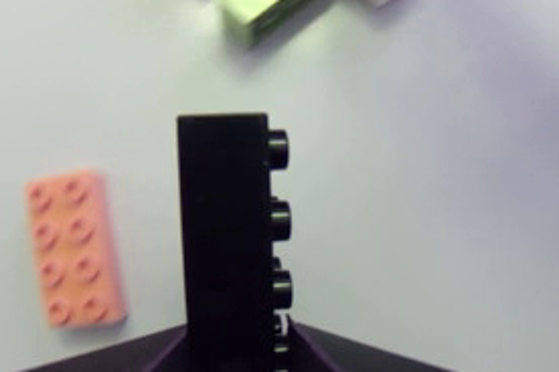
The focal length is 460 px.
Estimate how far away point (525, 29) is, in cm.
19.8
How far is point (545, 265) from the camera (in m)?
0.192
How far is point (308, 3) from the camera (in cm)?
20.0
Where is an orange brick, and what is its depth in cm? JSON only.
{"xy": [75, 247], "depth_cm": 17.6}
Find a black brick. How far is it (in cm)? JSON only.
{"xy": [229, 257], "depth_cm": 11.3}
